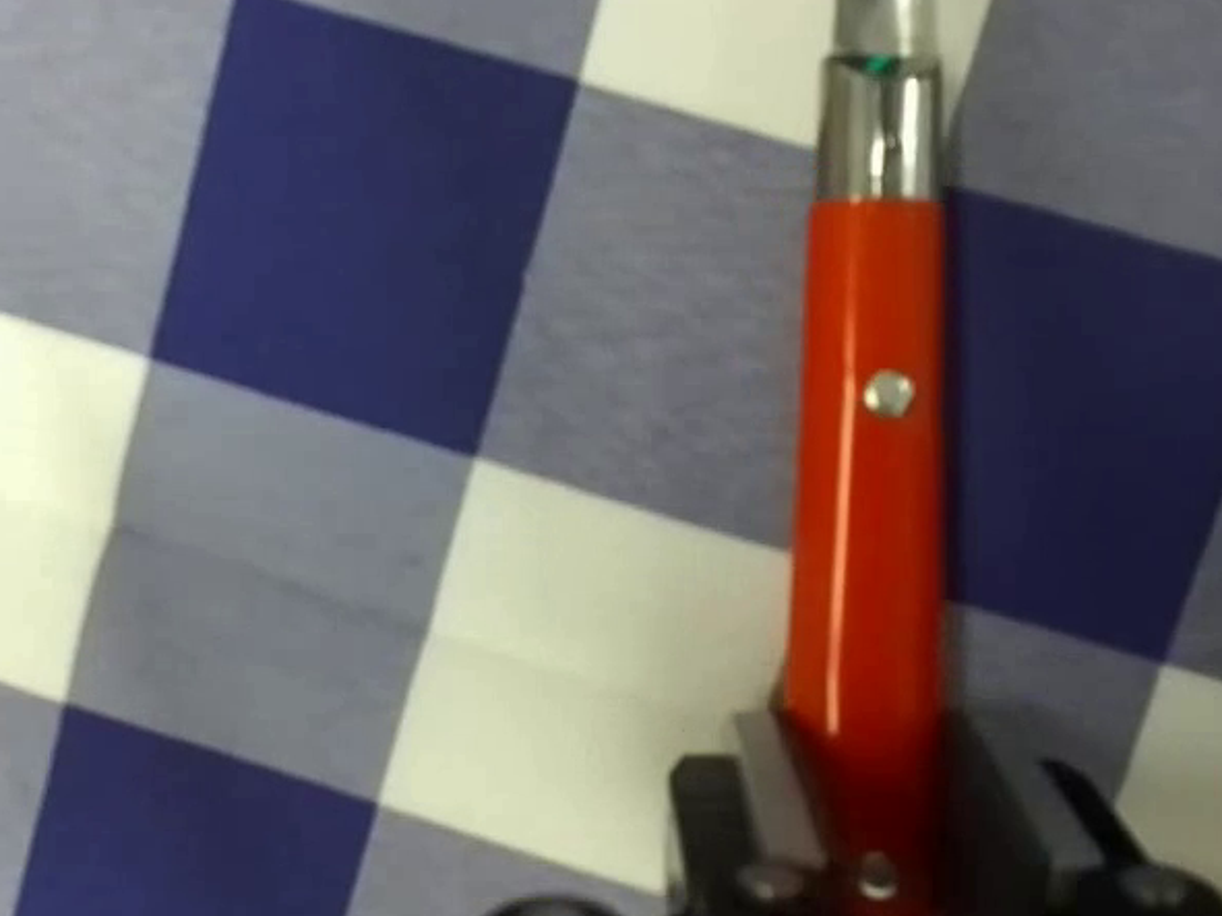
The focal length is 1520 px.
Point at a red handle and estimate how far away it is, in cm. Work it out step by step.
Pixel: (865, 590)
Edge pixels: (790, 596), (941, 599)
Span in pixels = sqrt((941 - 790)^2 + (599 - 596)^2) = 151 px
Real span ≈ 1.6 cm
Distance = focal length * real span / span in pixels = 1520 * 1.6 / 151 = 16.1 cm
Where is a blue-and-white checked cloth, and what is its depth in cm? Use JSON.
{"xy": [185, 579], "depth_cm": 18.3}
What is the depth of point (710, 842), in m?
0.144
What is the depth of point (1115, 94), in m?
0.161
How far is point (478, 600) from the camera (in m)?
0.178
